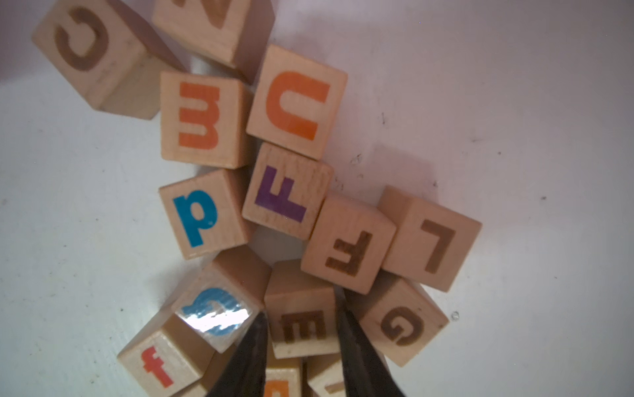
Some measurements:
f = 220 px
Determine the axial distance between the fingertips and the letter block at pixel x=302, y=87. Answer in centimeters.
approximately 2.5 cm

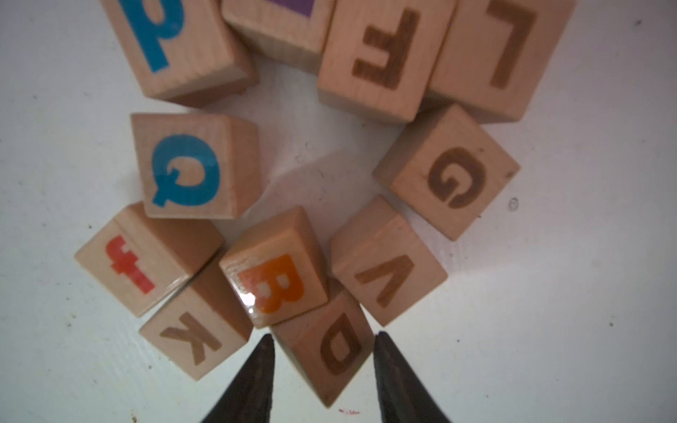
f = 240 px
Determine the axial distance between the fingertips and the letter block at pixel x=445, y=168. Answer in centimeters.
approximately 1.0 cm

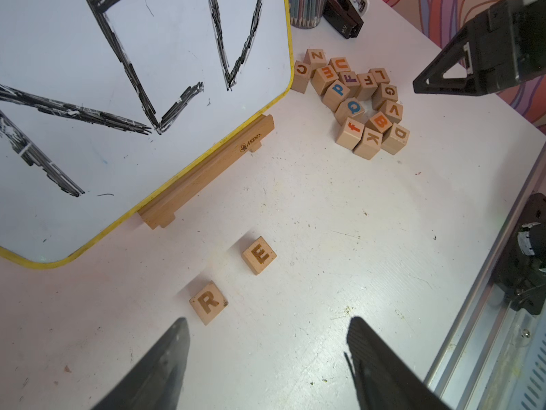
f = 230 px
Determine the axial distance between the fingertips and the wooden stand at pixel x=157, y=212. Answer in centimeters.
approximately 14.5 cm

